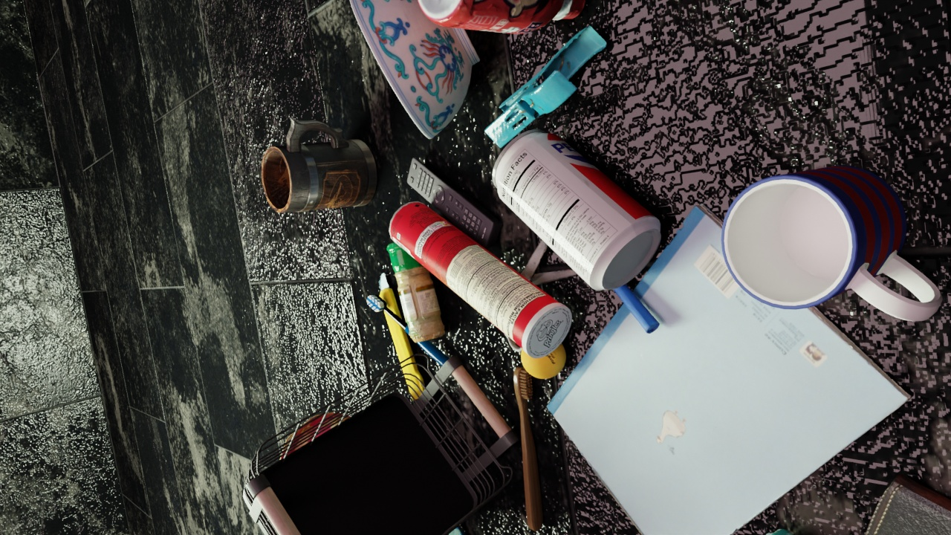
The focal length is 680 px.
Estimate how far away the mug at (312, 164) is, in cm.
78.1
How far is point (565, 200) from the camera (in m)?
0.50
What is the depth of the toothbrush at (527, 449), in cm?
66.5
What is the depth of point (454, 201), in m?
0.68
